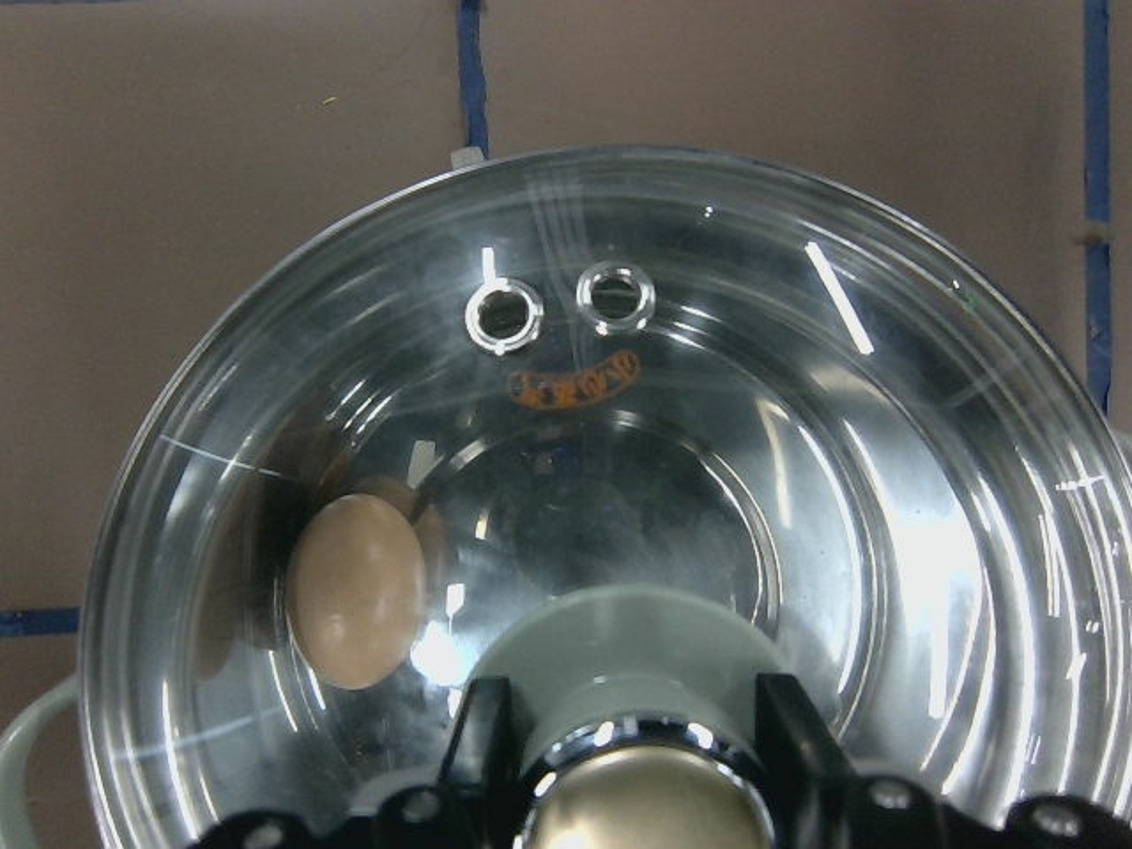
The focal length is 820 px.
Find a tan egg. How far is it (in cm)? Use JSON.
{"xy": [356, 575], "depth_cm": 24.0}
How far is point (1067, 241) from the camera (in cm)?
31.9
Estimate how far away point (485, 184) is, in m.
0.185
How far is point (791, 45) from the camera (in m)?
0.311
